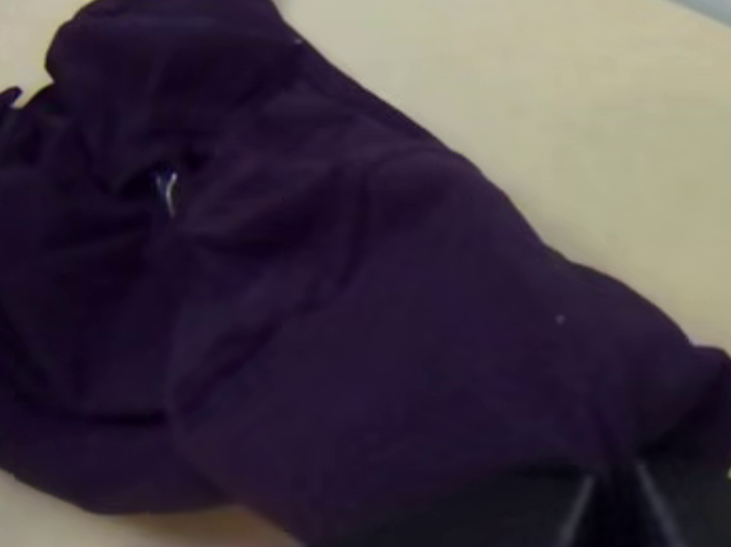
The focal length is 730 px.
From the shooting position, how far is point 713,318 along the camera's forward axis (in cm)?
31.9

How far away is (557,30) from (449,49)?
7.3 cm

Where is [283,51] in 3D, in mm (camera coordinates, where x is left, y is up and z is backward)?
(55, 129, -420)

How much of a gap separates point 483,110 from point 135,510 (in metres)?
0.288

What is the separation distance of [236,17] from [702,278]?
328 millimetres

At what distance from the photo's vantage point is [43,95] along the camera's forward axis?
458 millimetres

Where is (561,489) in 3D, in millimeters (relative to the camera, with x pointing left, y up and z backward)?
(-21, -24, -76)

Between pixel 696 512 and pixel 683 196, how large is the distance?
335 mm

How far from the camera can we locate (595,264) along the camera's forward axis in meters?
0.348

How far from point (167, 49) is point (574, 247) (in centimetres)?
26.4

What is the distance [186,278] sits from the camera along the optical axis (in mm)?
358

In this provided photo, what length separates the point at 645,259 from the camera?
34.3 cm

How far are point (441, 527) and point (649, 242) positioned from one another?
12.53 inches

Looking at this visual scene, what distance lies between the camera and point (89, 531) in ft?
1.031

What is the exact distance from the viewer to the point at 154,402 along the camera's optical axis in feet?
1.075

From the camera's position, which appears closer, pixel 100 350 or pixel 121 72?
pixel 100 350

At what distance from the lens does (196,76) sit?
41.4cm

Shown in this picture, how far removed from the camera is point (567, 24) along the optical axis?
449mm

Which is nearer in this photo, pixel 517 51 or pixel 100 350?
pixel 100 350

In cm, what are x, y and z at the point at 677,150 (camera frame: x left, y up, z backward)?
(-17.3, 7.1, -37.7)
